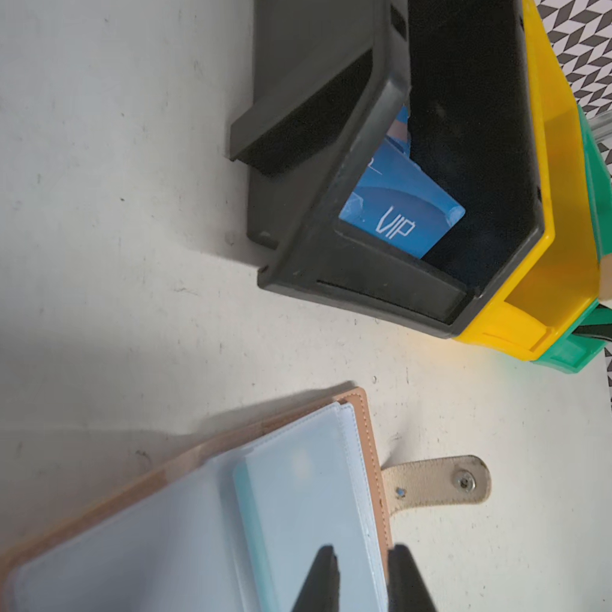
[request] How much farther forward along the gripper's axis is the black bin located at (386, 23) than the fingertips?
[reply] Around 65 millimeters forward.
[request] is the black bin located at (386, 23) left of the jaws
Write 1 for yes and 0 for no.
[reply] 0
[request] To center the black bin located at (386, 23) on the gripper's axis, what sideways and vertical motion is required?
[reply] Shift 11 millimeters right and 107 millimeters up.
